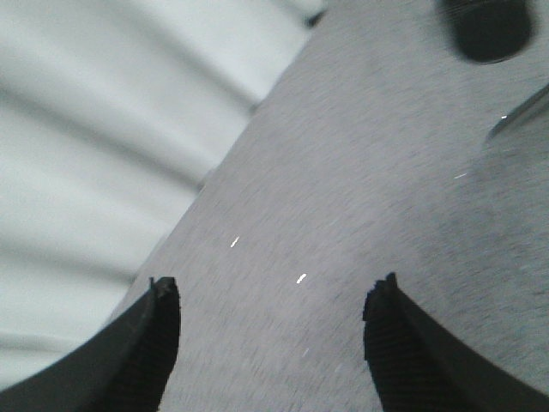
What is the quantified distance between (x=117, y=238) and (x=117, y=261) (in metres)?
0.043

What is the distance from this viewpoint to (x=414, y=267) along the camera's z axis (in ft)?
1.304

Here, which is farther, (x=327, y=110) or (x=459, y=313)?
(x=327, y=110)

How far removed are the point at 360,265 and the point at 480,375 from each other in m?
0.360

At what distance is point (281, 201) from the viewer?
50.3 cm

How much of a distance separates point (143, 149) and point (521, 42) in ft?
1.394

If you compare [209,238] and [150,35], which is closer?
[150,35]

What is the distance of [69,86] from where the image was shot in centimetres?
42.1

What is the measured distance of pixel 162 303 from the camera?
0.095m

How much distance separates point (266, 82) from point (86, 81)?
0.789 ft

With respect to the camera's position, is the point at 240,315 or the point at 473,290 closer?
the point at 473,290

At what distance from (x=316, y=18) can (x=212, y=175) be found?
0.875ft

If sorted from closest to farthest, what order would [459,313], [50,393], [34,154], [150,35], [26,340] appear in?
[50,393] < [459,313] < [34,154] < [150,35] < [26,340]

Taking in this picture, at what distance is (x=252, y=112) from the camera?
587 mm

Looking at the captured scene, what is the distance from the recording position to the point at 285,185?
20.06 inches

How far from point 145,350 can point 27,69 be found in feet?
1.296

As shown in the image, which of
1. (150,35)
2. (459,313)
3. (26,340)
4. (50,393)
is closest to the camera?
(50,393)

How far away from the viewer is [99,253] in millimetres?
547

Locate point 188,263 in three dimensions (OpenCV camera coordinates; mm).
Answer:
(-110, 94, 536)

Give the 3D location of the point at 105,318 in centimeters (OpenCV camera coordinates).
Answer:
(-22.6, 17.2, 56.7)

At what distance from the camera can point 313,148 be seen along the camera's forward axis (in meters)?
0.511

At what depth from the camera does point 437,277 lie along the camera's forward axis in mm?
384

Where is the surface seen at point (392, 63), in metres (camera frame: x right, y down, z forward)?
(0.139, -0.148, 0.504)
